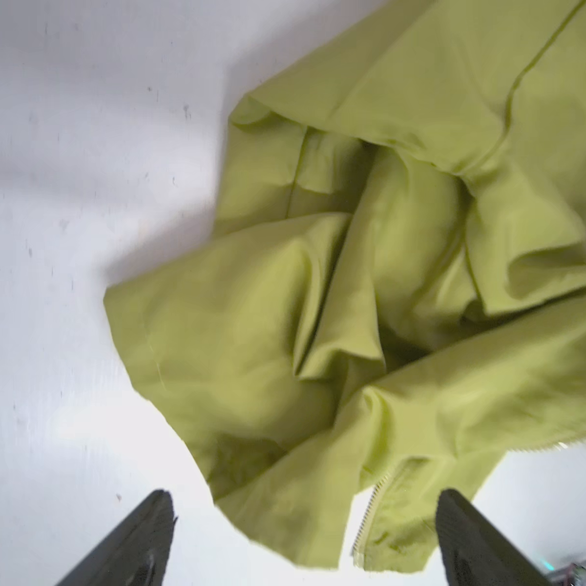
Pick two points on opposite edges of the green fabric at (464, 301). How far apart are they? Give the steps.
Actual size: about 24.5 cm
Opposite edges: (318, 49), (548, 446)
Apparent size = sqrt((548 - 318)^2 + (446 - 49)^2) = 459 px
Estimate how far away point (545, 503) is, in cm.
42.9
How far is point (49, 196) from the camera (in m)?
0.159
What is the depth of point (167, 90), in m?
0.167
